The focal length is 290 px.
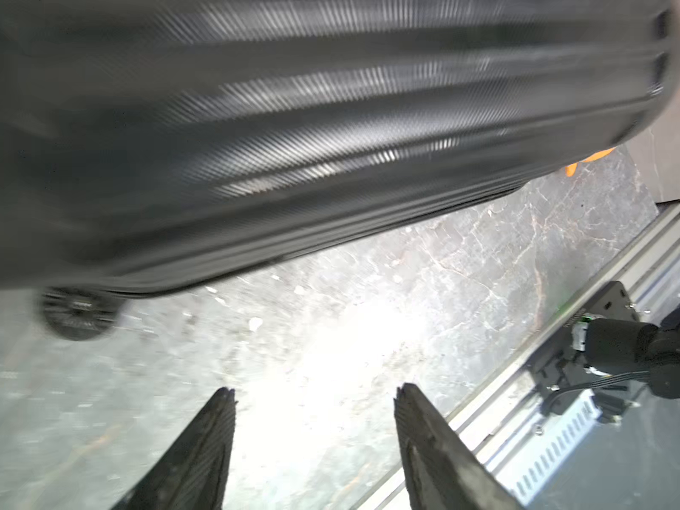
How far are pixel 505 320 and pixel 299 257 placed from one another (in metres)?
0.271

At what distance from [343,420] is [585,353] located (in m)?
0.321

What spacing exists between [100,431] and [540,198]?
555 millimetres

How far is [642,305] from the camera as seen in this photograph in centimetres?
46.2

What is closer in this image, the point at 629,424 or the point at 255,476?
the point at 255,476

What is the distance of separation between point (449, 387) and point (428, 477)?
0.297 meters

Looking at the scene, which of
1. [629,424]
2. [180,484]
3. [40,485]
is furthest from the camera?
[629,424]

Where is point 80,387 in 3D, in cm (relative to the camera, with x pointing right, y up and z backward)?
(-21.5, -10.3, -22.1)

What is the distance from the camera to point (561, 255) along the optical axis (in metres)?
0.422

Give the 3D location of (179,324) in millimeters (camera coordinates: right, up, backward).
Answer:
(-147, -59, -250)

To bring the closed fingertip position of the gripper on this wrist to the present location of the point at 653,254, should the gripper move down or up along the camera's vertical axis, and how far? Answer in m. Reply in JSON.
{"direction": "up", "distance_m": 0.050}

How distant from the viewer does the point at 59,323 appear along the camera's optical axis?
0.219m

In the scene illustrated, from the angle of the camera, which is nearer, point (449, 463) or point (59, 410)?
point (449, 463)

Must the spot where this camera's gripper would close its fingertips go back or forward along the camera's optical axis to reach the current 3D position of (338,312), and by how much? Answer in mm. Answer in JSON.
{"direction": "forward", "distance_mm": 208}

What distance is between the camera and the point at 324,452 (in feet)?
0.938

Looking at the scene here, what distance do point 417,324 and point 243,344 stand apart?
0.192 m

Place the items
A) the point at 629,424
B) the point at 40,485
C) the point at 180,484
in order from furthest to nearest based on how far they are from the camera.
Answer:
1. the point at 629,424
2. the point at 40,485
3. the point at 180,484

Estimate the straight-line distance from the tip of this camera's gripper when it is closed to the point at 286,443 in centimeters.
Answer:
21.9

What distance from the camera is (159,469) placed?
63mm

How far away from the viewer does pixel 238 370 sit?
0.868 feet

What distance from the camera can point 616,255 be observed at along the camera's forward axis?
462mm

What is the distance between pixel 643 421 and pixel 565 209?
292 mm

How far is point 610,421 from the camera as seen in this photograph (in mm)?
418

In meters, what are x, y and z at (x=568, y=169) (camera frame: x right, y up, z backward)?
(0.321, 0.114, -0.431)

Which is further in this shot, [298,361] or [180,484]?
[298,361]

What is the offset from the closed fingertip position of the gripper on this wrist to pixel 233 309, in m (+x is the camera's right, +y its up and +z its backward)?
(-0.095, 0.000, -0.171)

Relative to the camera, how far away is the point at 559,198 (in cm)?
43.3
